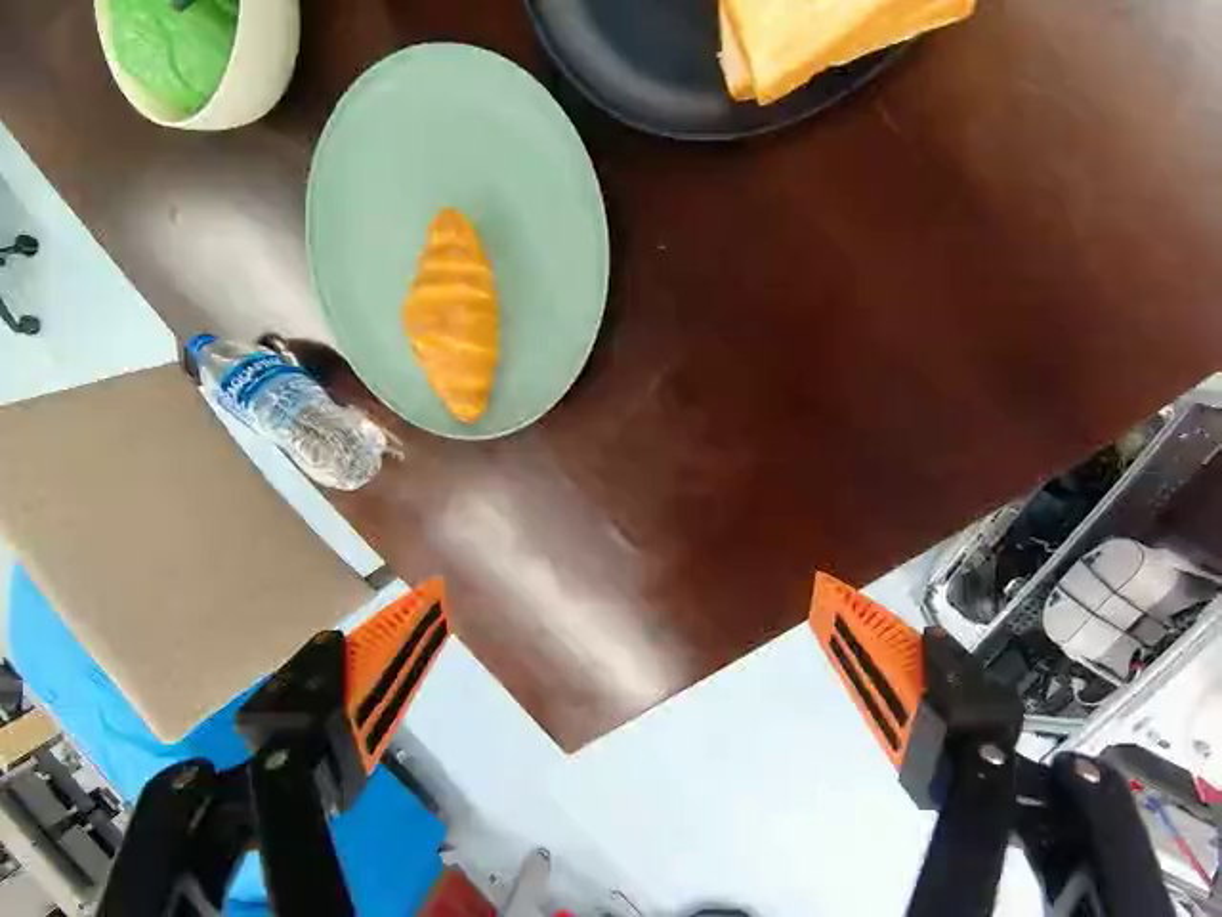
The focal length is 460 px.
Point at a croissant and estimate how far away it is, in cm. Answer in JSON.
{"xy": [453, 316], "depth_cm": 31.1}
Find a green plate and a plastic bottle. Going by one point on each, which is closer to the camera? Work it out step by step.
Green plate: pixel (550, 218), depth ~ 30.6 cm
Plastic bottle: pixel (289, 405), depth ~ 38.2 cm
Depths: 30.6 < 38.2
Answer: green plate
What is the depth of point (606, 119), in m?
0.284
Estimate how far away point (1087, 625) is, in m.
0.563
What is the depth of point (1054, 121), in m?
0.216
